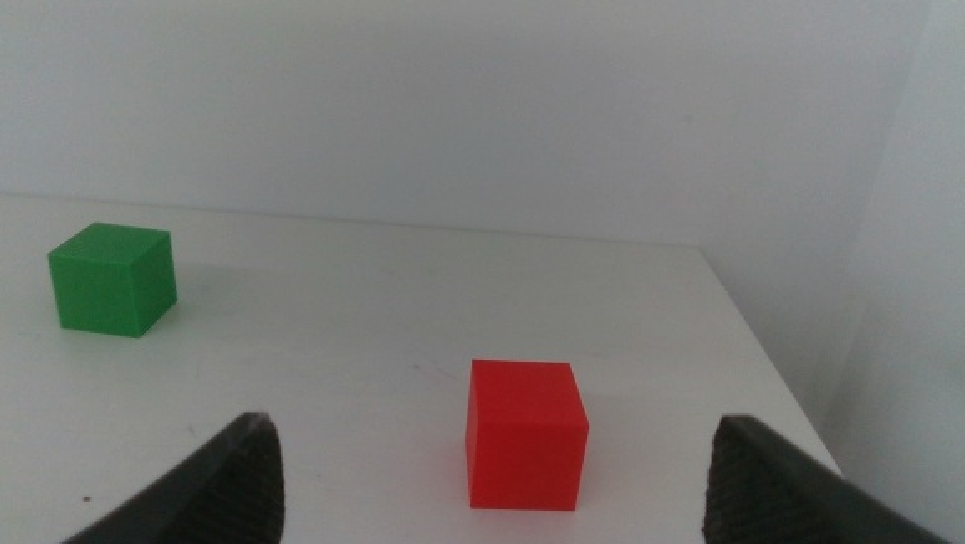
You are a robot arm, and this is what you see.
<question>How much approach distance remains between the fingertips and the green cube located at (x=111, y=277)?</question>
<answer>325 mm</answer>
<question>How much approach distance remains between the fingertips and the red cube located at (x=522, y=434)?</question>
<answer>194 mm</answer>
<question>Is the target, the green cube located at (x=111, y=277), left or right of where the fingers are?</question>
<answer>Left</answer>
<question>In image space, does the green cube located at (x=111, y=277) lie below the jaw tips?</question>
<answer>No</answer>
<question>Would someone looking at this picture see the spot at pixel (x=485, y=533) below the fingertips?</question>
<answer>Yes</answer>
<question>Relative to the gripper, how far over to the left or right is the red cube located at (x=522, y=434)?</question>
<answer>21 mm right</answer>
